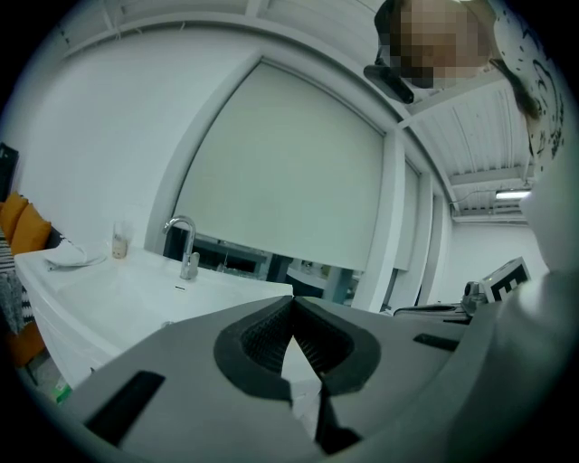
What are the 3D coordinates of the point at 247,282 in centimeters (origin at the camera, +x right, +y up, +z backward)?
(-21.2, -25.1, -62.7)

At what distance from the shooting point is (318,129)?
3.191ft

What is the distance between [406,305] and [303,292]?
5.032 feet

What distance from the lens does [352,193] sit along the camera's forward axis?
1.11 m

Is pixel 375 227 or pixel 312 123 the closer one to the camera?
pixel 312 123

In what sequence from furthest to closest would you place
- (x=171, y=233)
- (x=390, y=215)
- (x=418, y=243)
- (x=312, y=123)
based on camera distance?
(x=418, y=243), (x=390, y=215), (x=312, y=123), (x=171, y=233)

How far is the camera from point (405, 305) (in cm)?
148.5

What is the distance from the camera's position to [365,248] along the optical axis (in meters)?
1.19

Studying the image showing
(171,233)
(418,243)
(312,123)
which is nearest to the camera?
(171,233)

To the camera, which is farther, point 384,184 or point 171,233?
point 384,184

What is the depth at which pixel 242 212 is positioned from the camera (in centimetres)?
80.1

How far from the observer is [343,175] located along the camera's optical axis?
1067 millimetres

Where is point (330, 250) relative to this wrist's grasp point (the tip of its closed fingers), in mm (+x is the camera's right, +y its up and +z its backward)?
(301, -102, -934)

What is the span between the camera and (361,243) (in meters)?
1.17

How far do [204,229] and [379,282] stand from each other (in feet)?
4.71

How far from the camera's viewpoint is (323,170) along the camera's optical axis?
39.15 inches

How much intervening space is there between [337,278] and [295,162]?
131.0 centimetres

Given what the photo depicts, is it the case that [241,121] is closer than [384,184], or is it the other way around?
[241,121]

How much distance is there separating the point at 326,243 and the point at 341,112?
129.4 cm

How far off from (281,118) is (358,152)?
0.78 metres

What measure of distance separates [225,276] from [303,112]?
130.0 centimetres

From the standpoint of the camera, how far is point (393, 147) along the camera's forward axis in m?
1.18

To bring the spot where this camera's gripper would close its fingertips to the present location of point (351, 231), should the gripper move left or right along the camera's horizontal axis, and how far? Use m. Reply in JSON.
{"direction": "right", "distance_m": 0.507}

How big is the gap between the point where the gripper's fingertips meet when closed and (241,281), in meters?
0.60

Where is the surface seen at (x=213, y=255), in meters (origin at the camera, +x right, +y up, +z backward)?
(-0.772, -0.242, -1.241)

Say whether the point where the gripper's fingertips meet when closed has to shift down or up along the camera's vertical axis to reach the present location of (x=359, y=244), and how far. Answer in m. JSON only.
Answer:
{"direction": "down", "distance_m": 0.069}

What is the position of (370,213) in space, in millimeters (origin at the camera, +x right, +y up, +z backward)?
(759, 166, -1204)
